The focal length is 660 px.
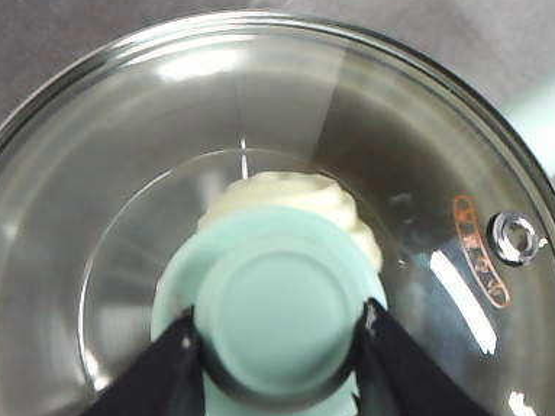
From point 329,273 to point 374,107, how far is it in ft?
0.25

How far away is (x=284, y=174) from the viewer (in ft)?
0.62

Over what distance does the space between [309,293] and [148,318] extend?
0.10 meters

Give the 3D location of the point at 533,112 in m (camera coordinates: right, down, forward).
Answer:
(0.082, -0.031, 0.210)

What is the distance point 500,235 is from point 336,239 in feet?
0.21

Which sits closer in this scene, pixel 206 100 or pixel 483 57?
pixel 206 100

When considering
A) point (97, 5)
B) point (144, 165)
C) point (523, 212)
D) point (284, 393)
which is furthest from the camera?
point (97, 5)

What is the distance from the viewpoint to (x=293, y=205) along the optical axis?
0.18 meters

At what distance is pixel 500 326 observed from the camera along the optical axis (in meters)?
0.17

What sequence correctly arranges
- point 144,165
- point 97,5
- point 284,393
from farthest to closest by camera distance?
1. point 97,5
2. point 144,165
3. point 284,393

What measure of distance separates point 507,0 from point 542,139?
0.539 ft

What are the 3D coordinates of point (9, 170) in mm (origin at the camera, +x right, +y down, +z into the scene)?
(-65, -9, 160)

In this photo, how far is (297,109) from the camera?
0.18m

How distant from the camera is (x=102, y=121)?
6.60 inches

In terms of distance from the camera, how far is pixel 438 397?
8.8 cm

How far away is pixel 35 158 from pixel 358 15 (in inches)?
8.53

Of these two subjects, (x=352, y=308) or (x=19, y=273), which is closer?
(x=352, y=308)

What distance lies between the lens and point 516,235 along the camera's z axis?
0.537ft

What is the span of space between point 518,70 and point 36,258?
26.3cm

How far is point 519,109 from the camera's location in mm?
212

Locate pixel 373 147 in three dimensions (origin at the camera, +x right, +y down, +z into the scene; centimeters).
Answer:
(2.6, -1.7, 17.9)

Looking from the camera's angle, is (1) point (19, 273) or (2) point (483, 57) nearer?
(1) point (19, 273)

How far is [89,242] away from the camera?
0.610ft
